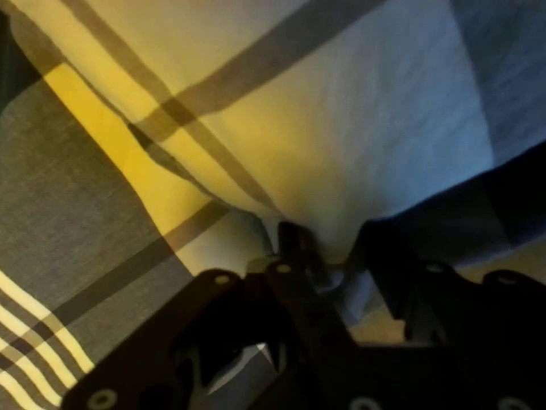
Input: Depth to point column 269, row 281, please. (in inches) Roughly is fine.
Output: ~5 in
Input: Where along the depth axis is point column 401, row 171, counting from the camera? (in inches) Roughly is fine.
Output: ~5 in
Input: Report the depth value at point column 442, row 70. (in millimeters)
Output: ~101 mm
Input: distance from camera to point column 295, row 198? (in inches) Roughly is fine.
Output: ~5 in
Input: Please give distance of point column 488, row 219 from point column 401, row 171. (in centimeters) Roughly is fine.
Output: ~5 cm
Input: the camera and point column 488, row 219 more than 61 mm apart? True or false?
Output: true
